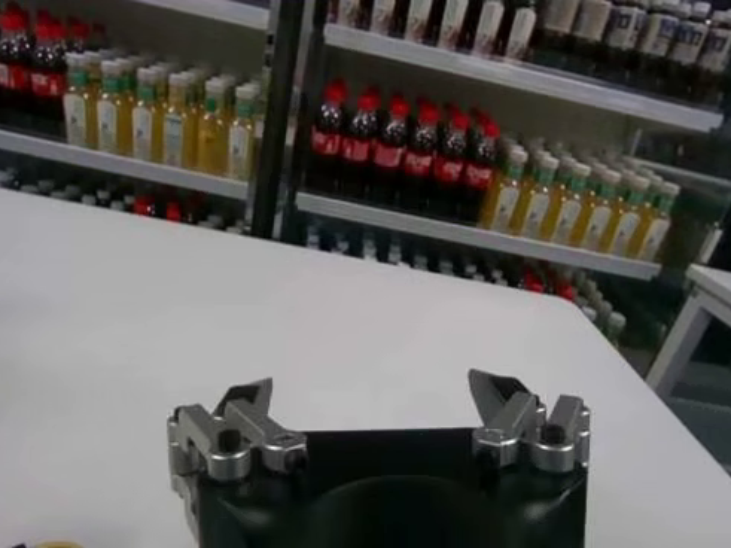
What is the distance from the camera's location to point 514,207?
45.69 inches

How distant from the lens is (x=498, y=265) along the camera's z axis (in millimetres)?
1381

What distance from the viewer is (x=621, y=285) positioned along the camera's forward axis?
4.380 ft

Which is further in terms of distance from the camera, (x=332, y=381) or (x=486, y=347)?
(x=486, y=347)

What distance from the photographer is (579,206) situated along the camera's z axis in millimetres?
1145

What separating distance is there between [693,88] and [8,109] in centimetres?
151.2

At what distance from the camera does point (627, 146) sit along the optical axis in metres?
1.411

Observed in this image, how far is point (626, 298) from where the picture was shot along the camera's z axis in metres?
1.322

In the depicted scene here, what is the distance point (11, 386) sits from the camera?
1.081ft

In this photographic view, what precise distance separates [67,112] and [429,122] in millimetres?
797

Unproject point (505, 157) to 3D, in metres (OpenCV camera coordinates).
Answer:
(0.321, -0.268, 1.139)

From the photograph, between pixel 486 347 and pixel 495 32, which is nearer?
pixel 486 347

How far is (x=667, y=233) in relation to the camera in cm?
118.7

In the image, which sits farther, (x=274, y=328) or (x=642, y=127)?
(x=642, y=127)

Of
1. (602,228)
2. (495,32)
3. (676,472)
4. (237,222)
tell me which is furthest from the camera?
(237,222)

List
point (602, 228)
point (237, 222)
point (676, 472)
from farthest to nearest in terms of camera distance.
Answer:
1. point (237, 222)
2. point (602, 228)
3. point (676, 472)

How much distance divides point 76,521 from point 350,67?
49.09 inches

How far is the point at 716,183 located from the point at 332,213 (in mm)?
842

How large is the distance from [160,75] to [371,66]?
52.7 centimetres

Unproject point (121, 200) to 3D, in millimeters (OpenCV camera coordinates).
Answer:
(-634, -191, 1273)

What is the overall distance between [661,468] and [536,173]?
0.841m

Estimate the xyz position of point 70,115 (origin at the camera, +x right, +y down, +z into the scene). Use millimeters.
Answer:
(-650, -348, 1079)

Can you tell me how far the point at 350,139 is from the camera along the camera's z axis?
3.612ft
